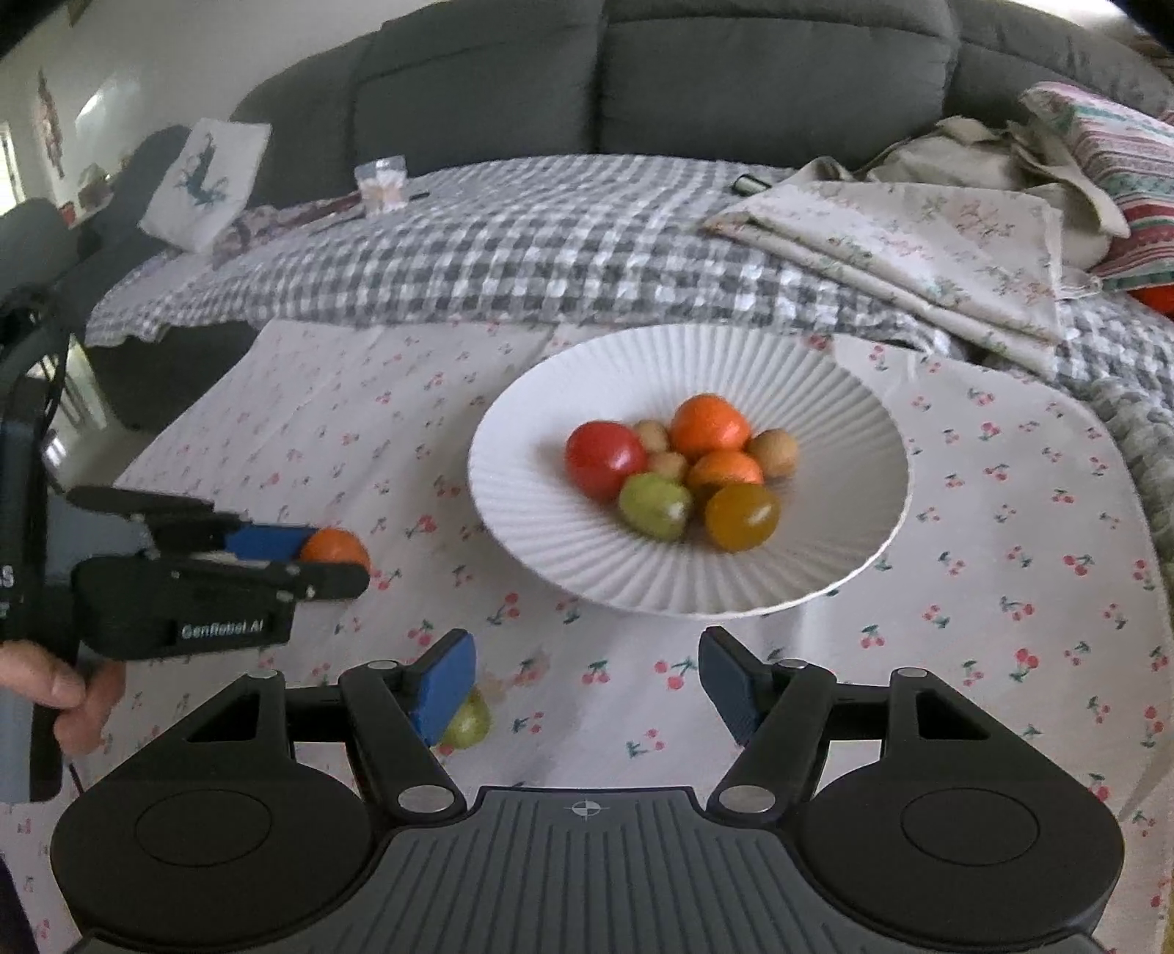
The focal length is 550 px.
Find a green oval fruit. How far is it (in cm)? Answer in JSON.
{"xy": [470, 723], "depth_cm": 19.2}
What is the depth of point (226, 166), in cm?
94.4
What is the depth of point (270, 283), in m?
0.554
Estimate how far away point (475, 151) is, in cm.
85.5
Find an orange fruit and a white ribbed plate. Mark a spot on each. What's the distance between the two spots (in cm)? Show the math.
Orange fruit: pixel (706, 422), depth ≈ 26.4 cm
White ribbed plate: pixel (845, 501), depth ≈ 23.4 cm
Offset in the image plane ≈ 7.2 cm
Depth offset = 26.4 - 23.4 = 3.0 cm
Distance = √(offset in the image plane² + depth offset²) = √(7.2² + 3.0²) = 7.8 cm
